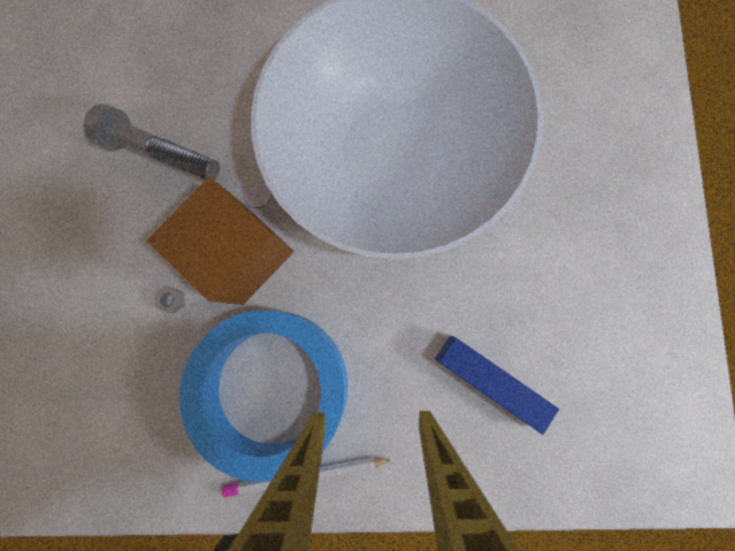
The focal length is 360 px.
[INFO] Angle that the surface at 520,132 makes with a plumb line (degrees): 28 deg
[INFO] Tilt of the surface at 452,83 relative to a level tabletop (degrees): 43 deg
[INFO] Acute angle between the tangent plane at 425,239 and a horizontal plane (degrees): 58 deg
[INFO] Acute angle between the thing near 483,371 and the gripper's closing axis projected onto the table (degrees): 35 deg
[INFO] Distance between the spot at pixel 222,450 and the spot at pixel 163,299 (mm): 112 millimetres
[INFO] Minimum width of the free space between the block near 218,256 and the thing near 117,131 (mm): 22 millimetres
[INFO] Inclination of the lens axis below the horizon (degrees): 83 deg
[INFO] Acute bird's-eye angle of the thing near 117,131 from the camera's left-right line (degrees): 23 deg
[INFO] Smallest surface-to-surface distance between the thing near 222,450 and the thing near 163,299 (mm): 34 millimetres
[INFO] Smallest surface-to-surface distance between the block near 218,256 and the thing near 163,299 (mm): 23 millimetres
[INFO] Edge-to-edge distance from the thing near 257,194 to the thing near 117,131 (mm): 20 millimetres
